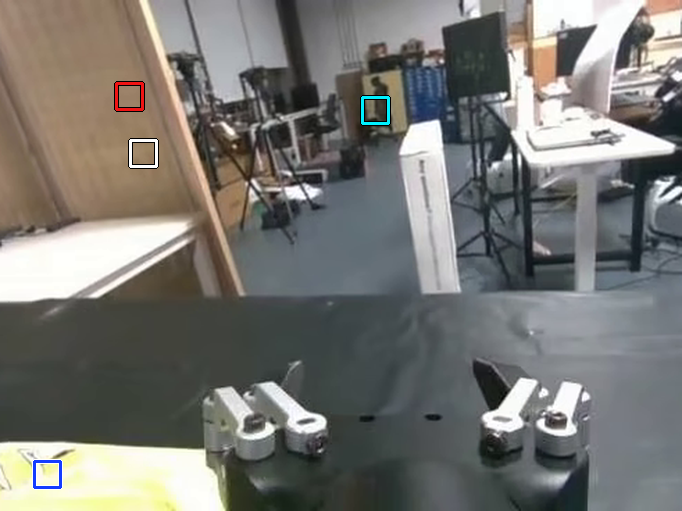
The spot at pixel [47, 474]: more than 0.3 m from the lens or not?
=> Yes
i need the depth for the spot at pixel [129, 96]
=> 1.66 m
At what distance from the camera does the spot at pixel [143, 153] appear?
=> 1.73 m
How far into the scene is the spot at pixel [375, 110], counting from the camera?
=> 6.38 m
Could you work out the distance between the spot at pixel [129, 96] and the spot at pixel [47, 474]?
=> 1.51 m
